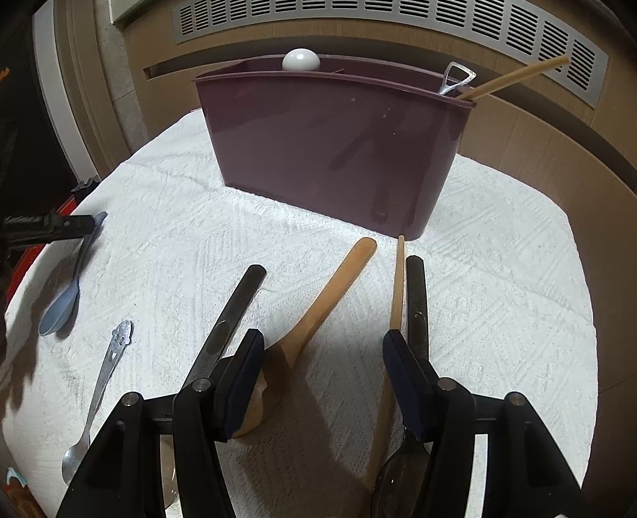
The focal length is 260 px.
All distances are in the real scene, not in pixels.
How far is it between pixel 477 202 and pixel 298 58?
0.19 meters

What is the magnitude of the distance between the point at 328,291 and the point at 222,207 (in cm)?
11.5

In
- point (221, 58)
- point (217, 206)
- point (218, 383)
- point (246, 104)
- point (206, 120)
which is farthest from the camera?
point (221, 58)

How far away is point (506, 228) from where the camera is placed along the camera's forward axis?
0.18m

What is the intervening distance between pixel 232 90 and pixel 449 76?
0.15 m

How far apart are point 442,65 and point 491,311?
0.809ft

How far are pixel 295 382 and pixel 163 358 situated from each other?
0.259 feet

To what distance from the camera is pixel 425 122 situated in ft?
0.34

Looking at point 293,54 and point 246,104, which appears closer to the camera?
point 293,54

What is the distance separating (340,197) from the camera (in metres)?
0.17

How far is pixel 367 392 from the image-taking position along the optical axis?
0.367ft

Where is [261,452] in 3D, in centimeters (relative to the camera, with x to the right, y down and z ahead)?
(-2.7, 9.0, 9.3)

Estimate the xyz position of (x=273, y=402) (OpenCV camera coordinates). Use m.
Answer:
(-0.022, 0.069, 0.109)

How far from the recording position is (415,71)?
0.455 feet

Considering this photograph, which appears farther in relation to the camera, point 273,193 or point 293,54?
point 273,193

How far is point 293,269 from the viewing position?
15.7 cm

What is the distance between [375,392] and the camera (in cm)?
11.1

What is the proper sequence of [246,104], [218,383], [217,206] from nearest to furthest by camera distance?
[218,383]
[246,104]
[217,206]

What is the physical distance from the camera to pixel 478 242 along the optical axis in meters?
0.17

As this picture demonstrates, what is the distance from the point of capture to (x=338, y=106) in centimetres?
11.6

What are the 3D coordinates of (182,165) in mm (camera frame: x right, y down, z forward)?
(-150, -104, 242)

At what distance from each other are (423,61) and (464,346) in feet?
0.90

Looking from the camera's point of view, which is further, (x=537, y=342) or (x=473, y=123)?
(x=473, y=123)
